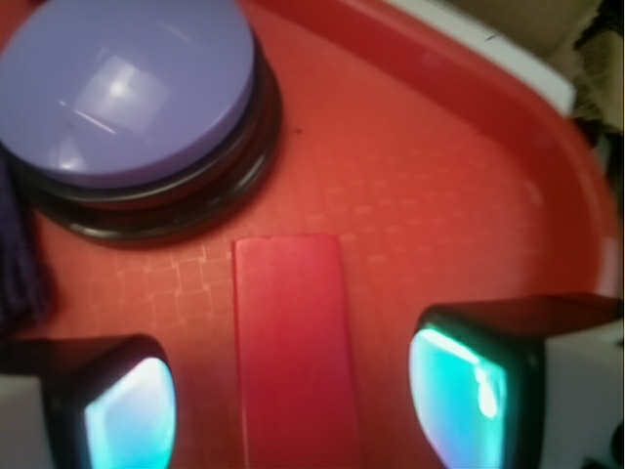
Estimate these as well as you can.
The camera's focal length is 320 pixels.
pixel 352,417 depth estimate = 7.9 cm
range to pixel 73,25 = 8.1 cm
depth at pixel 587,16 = 12.4 cm
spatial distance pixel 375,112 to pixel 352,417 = 10.4 cm
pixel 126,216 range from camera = 8.7 cm
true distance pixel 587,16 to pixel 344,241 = 15.8 cm
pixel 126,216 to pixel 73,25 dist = 5.5 cm
